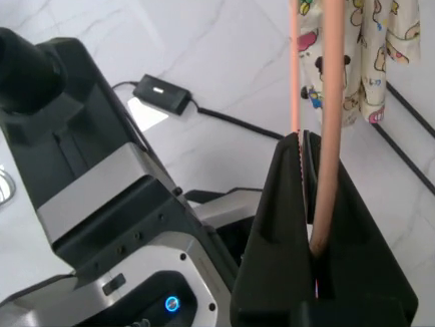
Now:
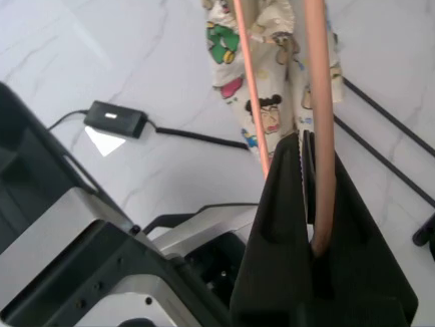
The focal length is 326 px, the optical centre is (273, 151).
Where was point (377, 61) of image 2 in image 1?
[426, 72]
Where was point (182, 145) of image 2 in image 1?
[221, 128]
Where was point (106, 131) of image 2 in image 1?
[152, 105]
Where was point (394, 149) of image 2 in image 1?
[430, 163]
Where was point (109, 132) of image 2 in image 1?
[154, 106]
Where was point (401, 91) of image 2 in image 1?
out of view
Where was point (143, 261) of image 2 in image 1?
[182, 220]
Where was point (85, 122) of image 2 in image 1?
[134, 93]
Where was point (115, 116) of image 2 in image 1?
[162, 91]
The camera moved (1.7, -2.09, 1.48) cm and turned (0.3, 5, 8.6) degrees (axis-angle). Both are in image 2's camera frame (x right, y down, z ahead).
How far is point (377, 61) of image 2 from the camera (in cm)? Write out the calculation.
In image 1: (426, 72)
Lens distortion: small
Without the rotation = (426, 72) rotated by (-0.3, -5, -8.6) degrees = (380, 57)
Disparity in y = 57 - 61 = -4 px, too small to triangulate
Estimated depth ≈ 125.3 cm
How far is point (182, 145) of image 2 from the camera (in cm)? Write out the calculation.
In image 1: (221, 128)
Lens distortion: small
Without the rotation = (221, 128) rotated by (-0.3, -5, -8.6) degrees = (189, 140)
Disparity in x = 189 - 182 = 7 px, too small to triangulate
Estimated depth ≈ 115.1 cm
